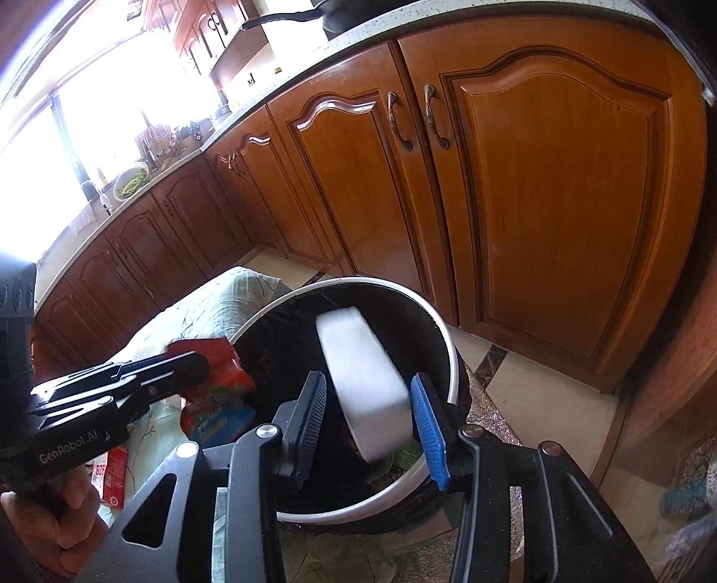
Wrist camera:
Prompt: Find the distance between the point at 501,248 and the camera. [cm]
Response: About 45 centimeters.

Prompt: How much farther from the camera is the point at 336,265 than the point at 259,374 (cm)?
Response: That's about 73 centimeters.

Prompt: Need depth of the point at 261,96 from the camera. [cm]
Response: That's 53 centimeters.

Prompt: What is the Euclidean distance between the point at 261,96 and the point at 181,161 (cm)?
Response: 94 centimeters

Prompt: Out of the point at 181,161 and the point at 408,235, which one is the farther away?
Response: The point at 181,161, I'd say.

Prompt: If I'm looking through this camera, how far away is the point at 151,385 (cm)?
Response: Somewhere near 10 centimeters.

